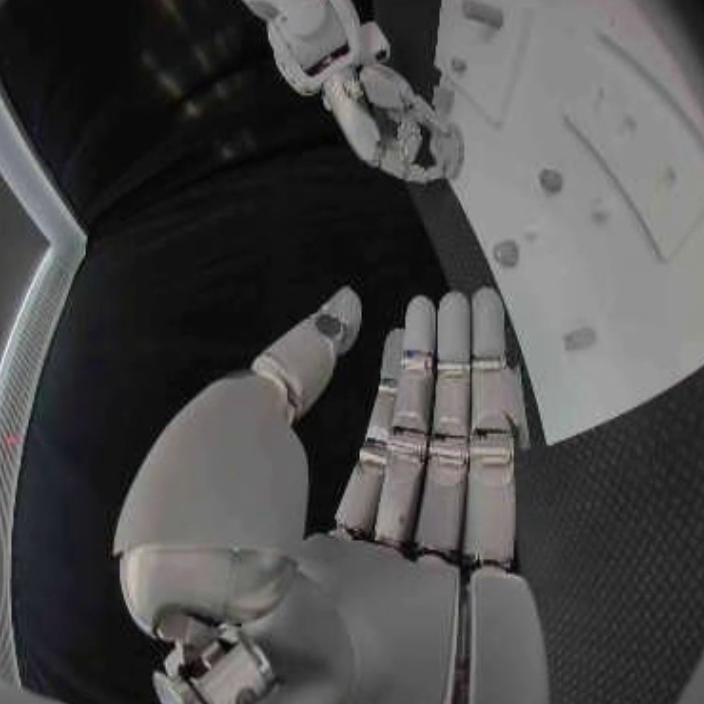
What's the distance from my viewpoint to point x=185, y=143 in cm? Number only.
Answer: 98.6
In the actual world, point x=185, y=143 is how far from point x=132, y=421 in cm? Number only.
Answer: 109.7
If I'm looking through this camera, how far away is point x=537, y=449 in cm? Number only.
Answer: 23.1
